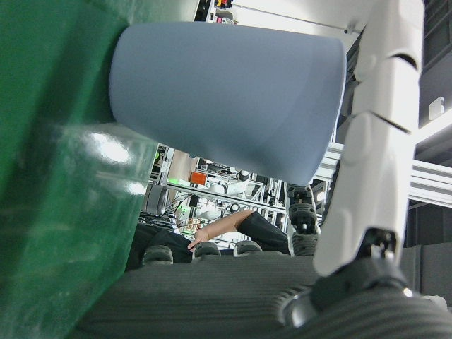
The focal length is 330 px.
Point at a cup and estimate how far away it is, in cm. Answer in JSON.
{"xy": [226, 98], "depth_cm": 14.1}
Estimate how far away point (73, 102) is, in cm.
12.7
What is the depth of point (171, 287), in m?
0.113
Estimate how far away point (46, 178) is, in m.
0.119
